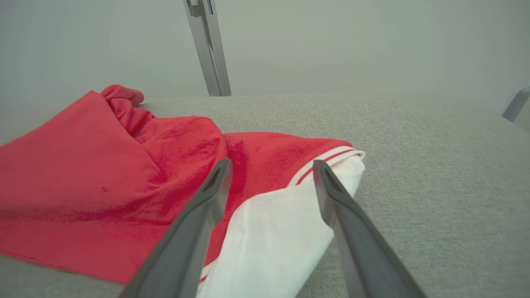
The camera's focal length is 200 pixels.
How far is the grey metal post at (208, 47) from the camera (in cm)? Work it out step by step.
Physical size: about 7.8 cm
Edges: (196, 50), (222, 44)
Apparent size = sqrt((222 - 196)^2 + (50 - 44)^2) = 27 px
Depth = focal length * physical size / apparent size = 200 * 7.8 / 27 = 57.8 cm
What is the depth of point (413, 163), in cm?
19.9
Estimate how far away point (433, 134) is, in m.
0.237
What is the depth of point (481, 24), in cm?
50.2
